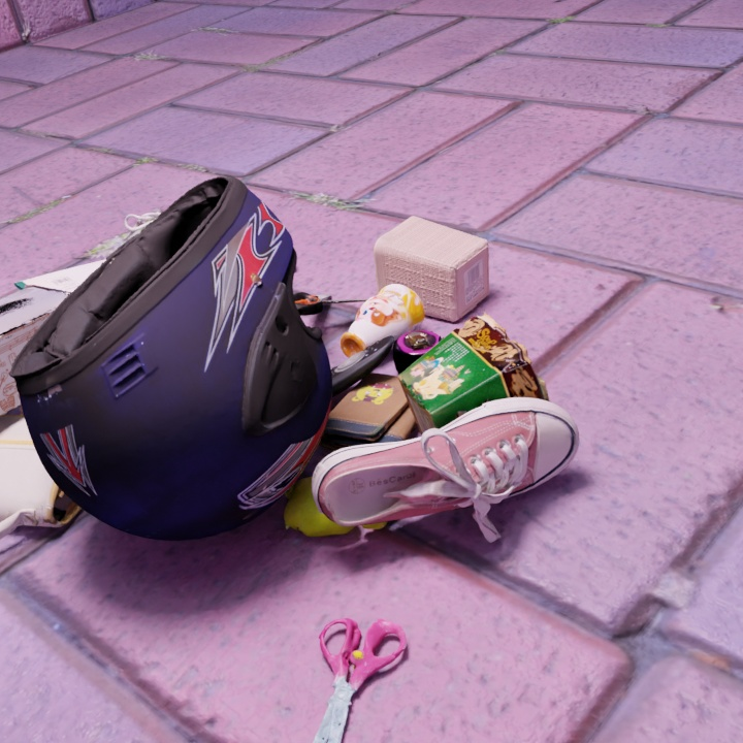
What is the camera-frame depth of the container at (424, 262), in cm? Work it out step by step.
Opposite edges: (376, 269), (489, 269)
Physical size across the view ≈ 13.4 cm
Apparent size = 489 - 376 = 113 px
Focal length ≈ 950 px
Depth = focal length × physical size / apparent size = 950 × 13.4 / 113 = 112.7 cm
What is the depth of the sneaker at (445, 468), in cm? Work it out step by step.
Opposite edges: (318, 508), (576, 426)
Physical size across the view ≈ 22.4 cm
Apparent size = √((576 - 318)² + (508 - 426)²) = 271 px
Depth = focal length × physical size / apparent size = 950 × 22.4 / 271 = 78.5 cm
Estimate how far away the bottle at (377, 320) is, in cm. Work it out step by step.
Opposite edges: (339, 344), (420, 299)
Physical size across the view ≈ 10.4 cm
Apparent size = √((420 - 339)² + (344 - 299)²) = 93 px
Depth = focal length × physical size / apparent size = 950 × 10.4 / 93 = 106.2 cm
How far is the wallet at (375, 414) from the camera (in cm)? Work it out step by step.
Opposite edges: (326, 425), (416, 425)
Physical size across the view ≈ 9.0 cm
Apparent size = 416 - 326 = 90 px
Depth = focal length × physical size / apparent size = 950 × 9.0 / 90 = 95.0 cm
